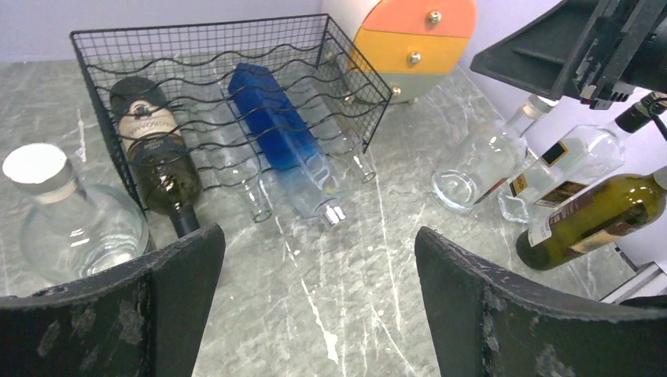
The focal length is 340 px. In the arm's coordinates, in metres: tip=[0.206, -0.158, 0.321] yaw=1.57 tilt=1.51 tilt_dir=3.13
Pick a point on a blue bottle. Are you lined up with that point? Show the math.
Blue bottle: at (295, 155)
Going straight down, the gripper lands at: (254, 354)
Error right in the image ≈ 0.015 m
Error up in the image ≈ 0.247 m
Image right, in the arm's axes = (cos(yaw), sin(yaw)) = (cos(1.57), sin(1.57)) = (0.001, 1.000)
Image up, in the arm's axes = (-sin(yaw), cos(yaw)) = (-1.000, 0.001)
Move = error right × image right + error up × image up = 0.015 × (0.001, 1.000) + 0.247 × (-1.000, 0.001) = (-0.247, 0.015) m
New position = tip + move = (0.206, -0.158) + (-0.247, 0.015) = (-0.041, -0.143) m
Length of the move = √((-0.247)² + 0.015²) = 0.247 m
Lined up (within 0.02 m)? 0.247 ≥ 0.02, so no
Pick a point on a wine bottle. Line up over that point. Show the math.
Wine bottle: at (158, 157)
Going straight down, the gripper lands at: (254, 354)
Error right in the image ≈ -0.154 m
Error up in the image ≈ 0.202 m
Image right, in the arm's axes = (cos(yaw), sin(yaw)) = (cos(1.57), sin(1.57)) = (0.001, 1.000)
Image up, in the arm's axes = (-sin(yaw), cos(yaw)) = (-1.000, 0.001)
Move = error right × image right + error up × image up = -0.154 × (0.001, 1.000) + 0.202 × (-1.000, 0.001) = (-0.202, -0.154) m
New position = tip + move = (0.206, -0.158) + (-0.202, -0.154) = (0.004, -0.312) m
Length of the move = √((-0.202)² + (-0.154)²) = 0.254 m
Lined up to begin with (within 0.02 m)? 0.254 ≥ 0.02, so no
